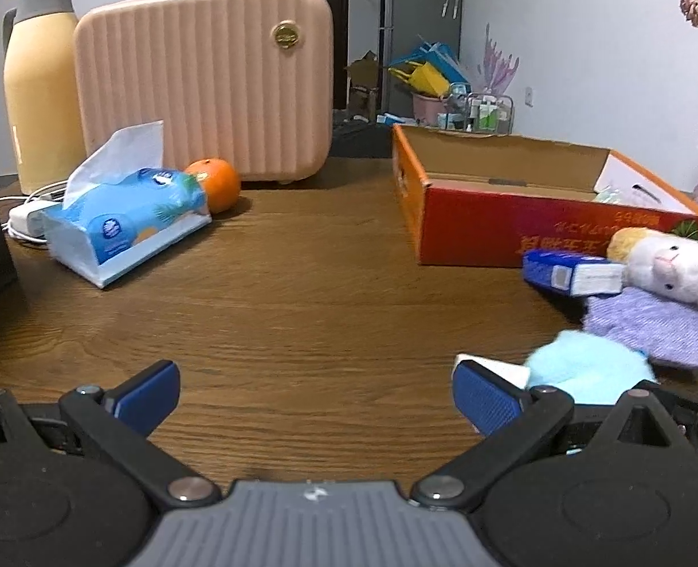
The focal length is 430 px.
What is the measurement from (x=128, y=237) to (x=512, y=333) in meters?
0.299

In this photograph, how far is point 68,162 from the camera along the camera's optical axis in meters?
0.464

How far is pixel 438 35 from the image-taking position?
2594 mm

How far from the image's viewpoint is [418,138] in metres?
0.515

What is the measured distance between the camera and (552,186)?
0.546 meters

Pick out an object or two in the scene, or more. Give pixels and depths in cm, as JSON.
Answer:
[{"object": "tissue pack", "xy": [131, 220], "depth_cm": 30.9}, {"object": "blue plush", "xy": [587, 372], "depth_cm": 20.0}, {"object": "yellow thermos", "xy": [39, 88], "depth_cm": 39.2}, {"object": "pink ribbed case", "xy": [206, 82], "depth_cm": 40.8}]

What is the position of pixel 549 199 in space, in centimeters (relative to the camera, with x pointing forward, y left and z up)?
(32.0, -16.5, 6.6)

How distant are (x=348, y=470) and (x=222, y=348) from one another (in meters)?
0.116

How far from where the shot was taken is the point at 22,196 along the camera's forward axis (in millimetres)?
471

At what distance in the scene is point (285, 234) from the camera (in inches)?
15.58

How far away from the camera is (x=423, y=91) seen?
2.499 metres

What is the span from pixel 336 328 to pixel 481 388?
0.169 m

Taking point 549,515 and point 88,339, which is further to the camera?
point 88,339

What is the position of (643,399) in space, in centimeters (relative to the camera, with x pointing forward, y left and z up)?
(8.8, -7.6, -3.1)

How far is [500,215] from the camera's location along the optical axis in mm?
328

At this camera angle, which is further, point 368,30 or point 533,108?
point 368,30

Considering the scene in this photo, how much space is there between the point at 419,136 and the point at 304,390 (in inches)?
15.20

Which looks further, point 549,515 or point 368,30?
point 368,30
